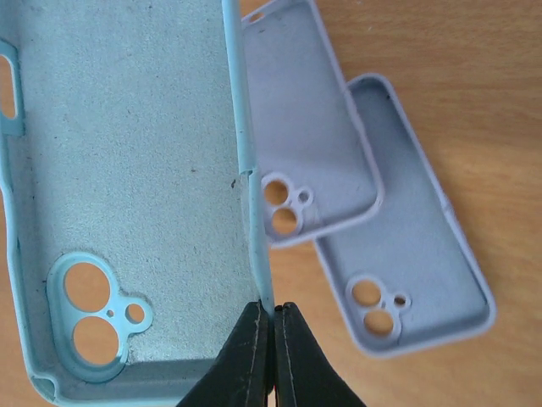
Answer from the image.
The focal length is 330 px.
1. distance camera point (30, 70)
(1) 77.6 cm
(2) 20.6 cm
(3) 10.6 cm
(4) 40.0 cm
3
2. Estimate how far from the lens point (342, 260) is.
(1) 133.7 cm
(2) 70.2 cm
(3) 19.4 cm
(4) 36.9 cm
3
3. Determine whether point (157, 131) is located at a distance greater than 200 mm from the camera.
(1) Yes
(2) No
2
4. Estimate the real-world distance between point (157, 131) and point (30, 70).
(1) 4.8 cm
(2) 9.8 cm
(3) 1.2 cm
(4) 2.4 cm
1
